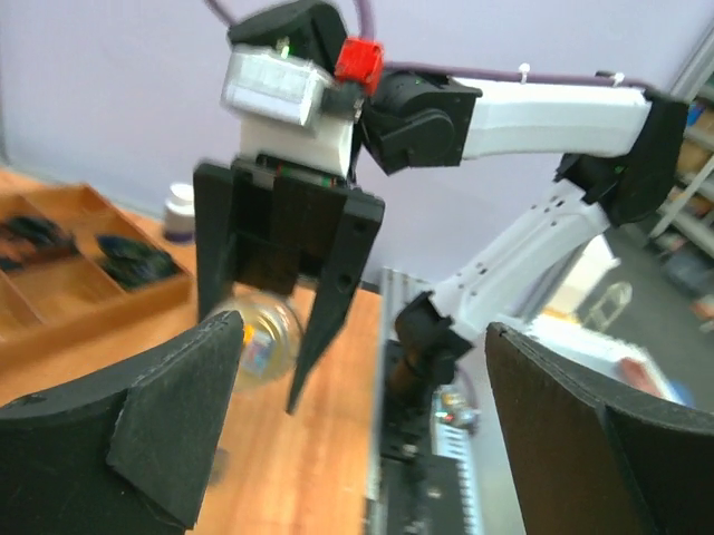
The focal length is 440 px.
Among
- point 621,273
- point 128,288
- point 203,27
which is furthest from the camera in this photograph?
point 621,273

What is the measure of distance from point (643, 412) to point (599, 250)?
6.146 ft

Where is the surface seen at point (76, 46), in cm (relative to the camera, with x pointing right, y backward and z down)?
(-45.3, -67.7, -35.5)

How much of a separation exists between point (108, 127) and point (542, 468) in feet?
2.803

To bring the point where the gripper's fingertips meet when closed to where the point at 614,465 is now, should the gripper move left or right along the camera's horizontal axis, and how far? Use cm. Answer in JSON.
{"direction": "right", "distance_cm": 4.2}

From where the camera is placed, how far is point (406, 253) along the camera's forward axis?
83.2cm

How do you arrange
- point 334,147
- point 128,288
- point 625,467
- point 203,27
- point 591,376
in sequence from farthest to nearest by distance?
point 203,27, point 128,288, point 334,147, point 591,376, point 625,467

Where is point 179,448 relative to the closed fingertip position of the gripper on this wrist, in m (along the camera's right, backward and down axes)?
(-0.043, 0.048, 0.023)

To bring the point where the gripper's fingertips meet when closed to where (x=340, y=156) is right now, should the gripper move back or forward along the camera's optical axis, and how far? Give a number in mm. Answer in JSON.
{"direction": "forward", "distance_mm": 80}

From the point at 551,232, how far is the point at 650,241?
524.3cm

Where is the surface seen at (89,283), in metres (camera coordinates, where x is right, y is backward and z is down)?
(-0.336, -0.529, 0.015)

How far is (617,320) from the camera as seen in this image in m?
3.001

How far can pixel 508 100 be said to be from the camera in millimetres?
322

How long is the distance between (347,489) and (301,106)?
39.6 centimetres

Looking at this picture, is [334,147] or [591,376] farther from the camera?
[334,147]

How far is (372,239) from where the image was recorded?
0.751 feet

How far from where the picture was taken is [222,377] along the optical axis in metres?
0.131

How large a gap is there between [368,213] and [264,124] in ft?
0.229

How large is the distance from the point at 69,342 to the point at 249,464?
0.234m

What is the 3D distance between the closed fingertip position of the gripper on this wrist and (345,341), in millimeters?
491

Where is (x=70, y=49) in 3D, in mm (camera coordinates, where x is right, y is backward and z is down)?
(-463, -680, -351)

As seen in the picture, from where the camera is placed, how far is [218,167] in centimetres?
21.8

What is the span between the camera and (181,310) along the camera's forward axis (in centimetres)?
57.1

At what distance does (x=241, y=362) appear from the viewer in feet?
0.636

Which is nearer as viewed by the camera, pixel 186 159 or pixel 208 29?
pixel 208 29

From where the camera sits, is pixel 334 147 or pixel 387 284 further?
pixel 387 284

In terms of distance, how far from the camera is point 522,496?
11.0cm
